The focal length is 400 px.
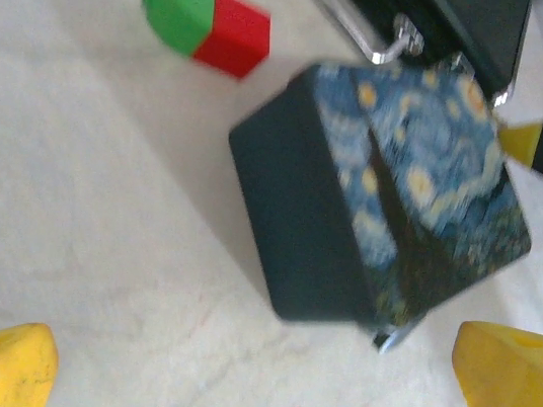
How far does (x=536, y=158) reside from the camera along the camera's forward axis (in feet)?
0.933

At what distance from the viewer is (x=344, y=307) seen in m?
0.183

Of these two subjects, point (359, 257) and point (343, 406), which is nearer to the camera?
point (359, 257)

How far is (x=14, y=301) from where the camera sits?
15.5cm

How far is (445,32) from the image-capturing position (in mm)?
332

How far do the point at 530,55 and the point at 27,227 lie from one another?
2.343 feet

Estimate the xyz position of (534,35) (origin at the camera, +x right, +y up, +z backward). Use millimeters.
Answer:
(426, 272, -656)

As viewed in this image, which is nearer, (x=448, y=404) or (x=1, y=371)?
(x=1, y=371)

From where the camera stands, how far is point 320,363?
24.0cm

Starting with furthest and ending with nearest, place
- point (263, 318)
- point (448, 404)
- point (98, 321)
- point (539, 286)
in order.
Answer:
point (539, 286), point (448, 404), point (263, 318), point (98, 321)

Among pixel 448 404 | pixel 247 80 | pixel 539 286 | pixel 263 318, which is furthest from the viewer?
pixel 539 286

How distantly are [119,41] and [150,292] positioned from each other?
0.136 meters

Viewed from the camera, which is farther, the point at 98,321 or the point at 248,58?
the point at 248,58

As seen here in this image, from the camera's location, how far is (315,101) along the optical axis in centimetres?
18.0

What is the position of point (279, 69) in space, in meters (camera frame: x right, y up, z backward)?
(0.005, 0.095, -0.281)

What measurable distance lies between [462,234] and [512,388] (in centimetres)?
16.1

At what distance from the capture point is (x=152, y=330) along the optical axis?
186mm

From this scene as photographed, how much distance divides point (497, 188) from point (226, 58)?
0.631 feet

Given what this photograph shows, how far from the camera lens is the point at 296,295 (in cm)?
20.9

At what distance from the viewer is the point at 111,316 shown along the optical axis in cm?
17.6

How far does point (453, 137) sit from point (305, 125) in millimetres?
112

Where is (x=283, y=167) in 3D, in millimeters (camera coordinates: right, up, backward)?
(6, 18, -203)
